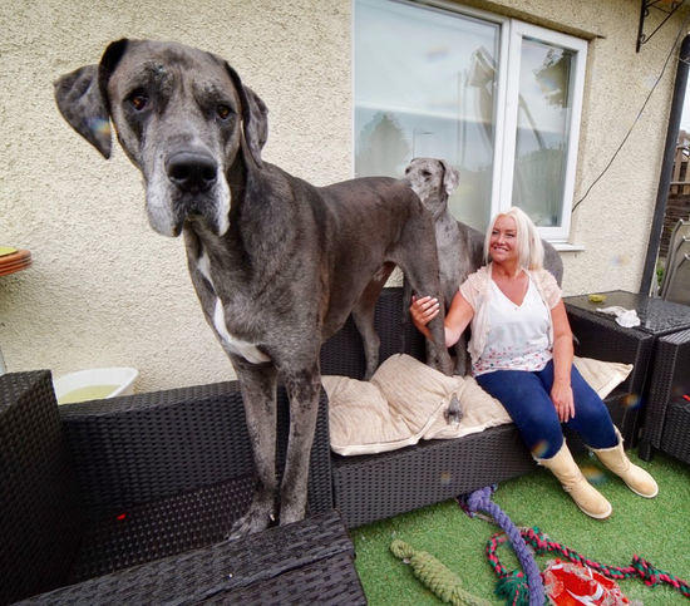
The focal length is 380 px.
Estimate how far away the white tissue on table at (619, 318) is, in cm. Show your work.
Opposite edges: (596, 310), (640, 321)
Actual span ≈ 28.4 cm
Apparent span = √((640 - 596)² + (321 - 310)²) = 45 px
Distance = focal length × actual span / apparent span = 380 × 28.4 / 45 = 239.8 cm
